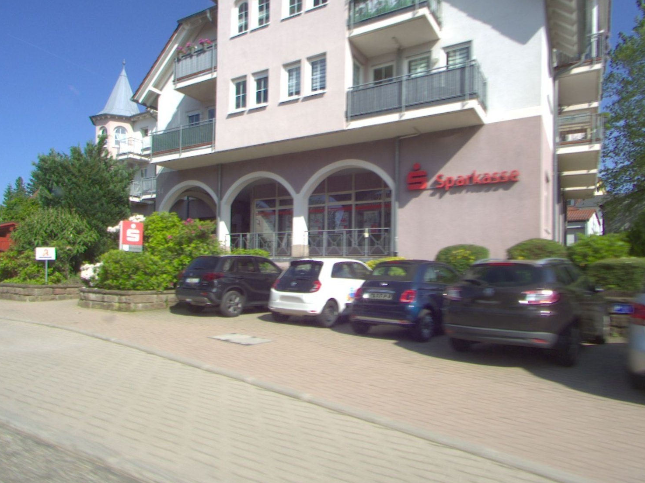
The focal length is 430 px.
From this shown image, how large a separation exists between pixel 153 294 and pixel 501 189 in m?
10.5

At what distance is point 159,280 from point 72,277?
276 inches

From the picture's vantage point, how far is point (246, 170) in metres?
17.7

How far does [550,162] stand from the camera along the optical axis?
14654 mm

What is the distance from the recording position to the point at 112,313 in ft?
38.4

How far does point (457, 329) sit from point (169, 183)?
56.4ft

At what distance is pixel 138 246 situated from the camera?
1384 centimetres

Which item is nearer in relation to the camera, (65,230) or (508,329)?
(508,329)

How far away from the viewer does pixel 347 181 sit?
1779 cm

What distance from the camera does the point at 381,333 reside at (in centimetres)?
892

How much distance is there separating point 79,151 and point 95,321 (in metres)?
12.2

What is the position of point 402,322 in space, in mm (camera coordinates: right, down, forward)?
(1428, 1408, 7652)

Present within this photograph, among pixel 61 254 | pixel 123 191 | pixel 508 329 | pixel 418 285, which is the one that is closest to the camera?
pixel 508 329

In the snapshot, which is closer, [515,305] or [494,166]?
[515,305]

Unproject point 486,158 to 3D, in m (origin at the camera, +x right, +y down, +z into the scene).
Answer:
(4.87, -2.38, 12.82)

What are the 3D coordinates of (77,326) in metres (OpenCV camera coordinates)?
(-5.37, 1.80, 9.39)

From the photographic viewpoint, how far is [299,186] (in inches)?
642

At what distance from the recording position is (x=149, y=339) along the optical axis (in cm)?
813

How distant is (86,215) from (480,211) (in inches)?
643

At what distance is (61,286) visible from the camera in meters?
15.6

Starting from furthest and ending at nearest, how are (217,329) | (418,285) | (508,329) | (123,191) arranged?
(123,191) → (217,329) → (418,285) → (508,329)

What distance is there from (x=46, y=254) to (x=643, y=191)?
112ft

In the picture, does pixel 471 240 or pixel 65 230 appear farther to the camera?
pixel 65 230
